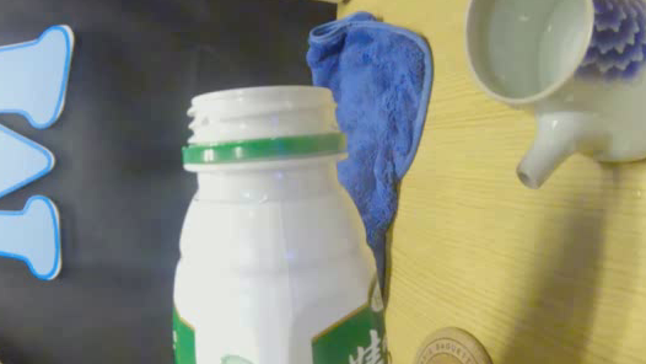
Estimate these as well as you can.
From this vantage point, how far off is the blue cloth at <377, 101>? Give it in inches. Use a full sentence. The blue cloth at <377, 101> has a depth from the camera of 15.0 inches.
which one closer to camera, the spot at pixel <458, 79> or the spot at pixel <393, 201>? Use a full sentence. Out of the spot at pixel <458, 79> and the spot at pixel <393, 201>, closest to the camera is the spot at pixel <458, 79>.
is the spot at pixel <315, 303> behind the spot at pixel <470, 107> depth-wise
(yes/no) No
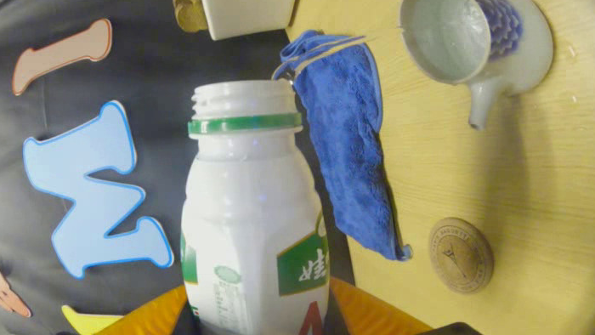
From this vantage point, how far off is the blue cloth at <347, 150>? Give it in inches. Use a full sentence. The blue cloth at <347, 150> has a depth from the camera of 15.8 inches.
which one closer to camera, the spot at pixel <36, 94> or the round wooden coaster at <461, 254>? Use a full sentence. Out of the spot at pixel <36, 94> and the round wooden coaster at <461, 254>, closest to the camera is the round wooden coaster at <461, 254>.
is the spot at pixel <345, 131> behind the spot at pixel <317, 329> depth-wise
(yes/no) Yes
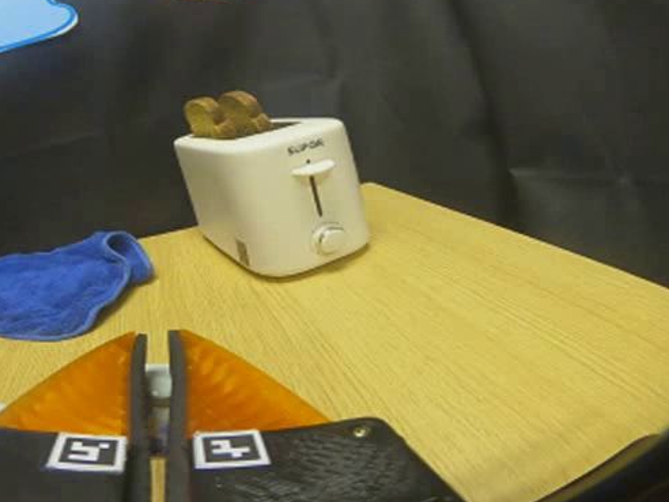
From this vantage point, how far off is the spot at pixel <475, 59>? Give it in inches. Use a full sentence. The spot at pixel <475, 59> has a depth from the camera of 21.2 inches.
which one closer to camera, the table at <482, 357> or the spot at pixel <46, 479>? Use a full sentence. Out of the table at <482, 357> and the spot at pixel <46, 479>, closest to the camera is the spot at pixel <46, 479>.
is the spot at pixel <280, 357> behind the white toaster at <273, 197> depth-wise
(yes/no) No
